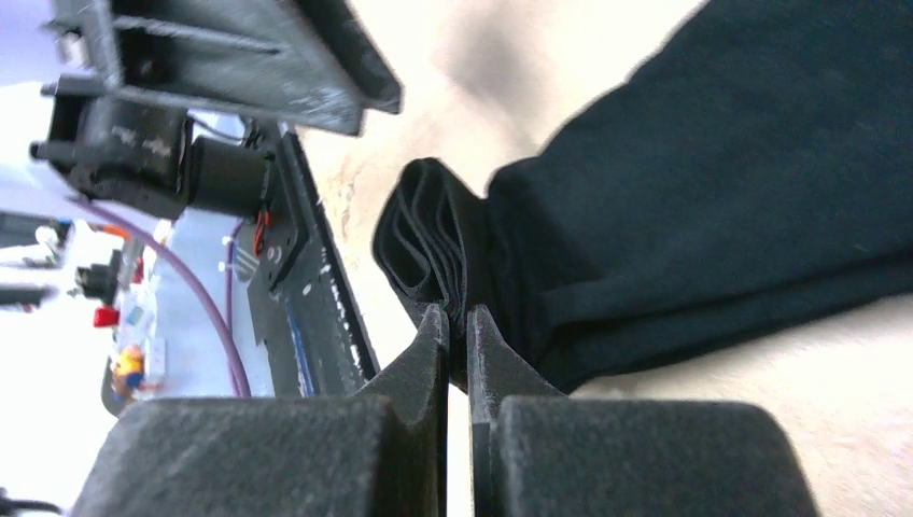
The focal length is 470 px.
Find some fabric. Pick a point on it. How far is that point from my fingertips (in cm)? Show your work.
Where the fingertips would meet: at (460, 314), depth ≈ 15.0 cm
Fabric: at (699, 225), depth ≈ 13.4 cm
Ahead = object depth − fingertip depth = 13.4 − 15.0 = -1.6 cm
Right of the fingertips ≈ 6.9 cm
Down from the fingertips ≈ -2.7 cm
Distance = √(ahead² + right² + down²) = √((-1.6)² + 6.9² + (-2.7)²) = 7.6 cm
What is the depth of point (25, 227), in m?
1.427
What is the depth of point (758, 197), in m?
0.123
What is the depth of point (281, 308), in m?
0.370
